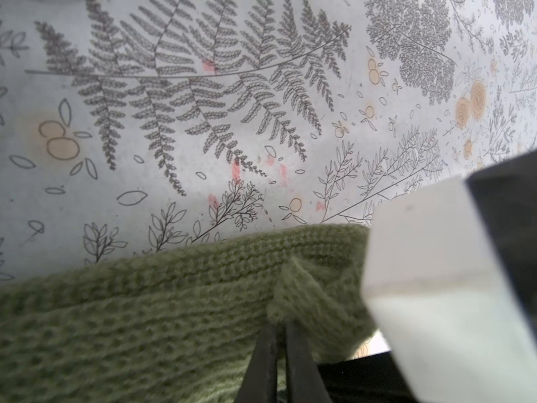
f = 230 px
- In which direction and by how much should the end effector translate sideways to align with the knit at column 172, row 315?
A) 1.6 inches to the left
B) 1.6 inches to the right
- A) 1.6 inches to the left
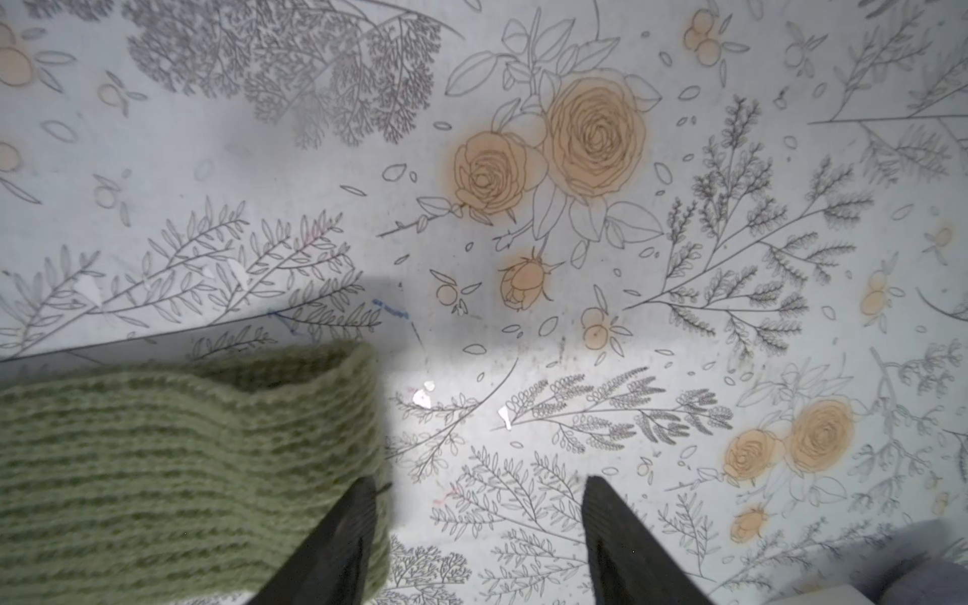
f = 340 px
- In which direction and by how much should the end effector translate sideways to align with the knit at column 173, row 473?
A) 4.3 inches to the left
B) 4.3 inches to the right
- A) 4.3 inches to the left
